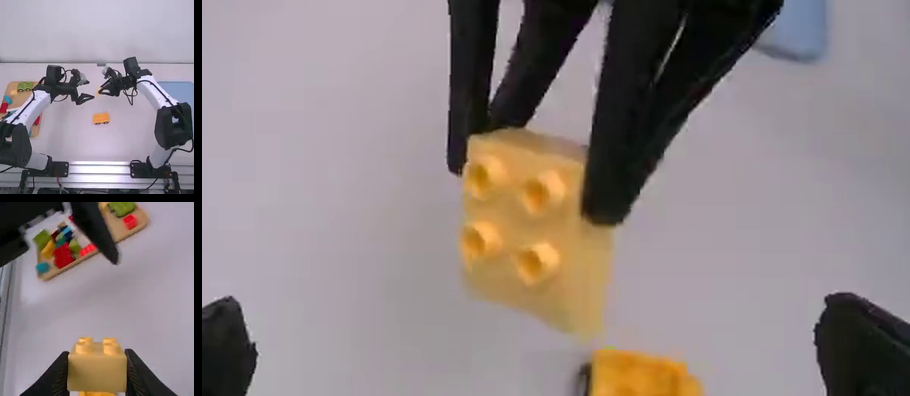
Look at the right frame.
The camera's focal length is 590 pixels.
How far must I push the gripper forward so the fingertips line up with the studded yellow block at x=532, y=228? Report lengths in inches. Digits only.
1.4
